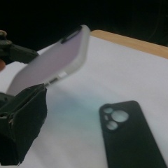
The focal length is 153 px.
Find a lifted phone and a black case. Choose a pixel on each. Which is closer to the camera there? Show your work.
Lifted phone: pixel (52, 63), depth: about 16.3 cm
Black case: pixel (129, 140), depth: about 23.1 cm
Depths: 16.3 < 23.1
Closer: lifted phone
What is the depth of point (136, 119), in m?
0.26
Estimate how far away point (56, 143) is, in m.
0.26
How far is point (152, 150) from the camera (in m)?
0.21
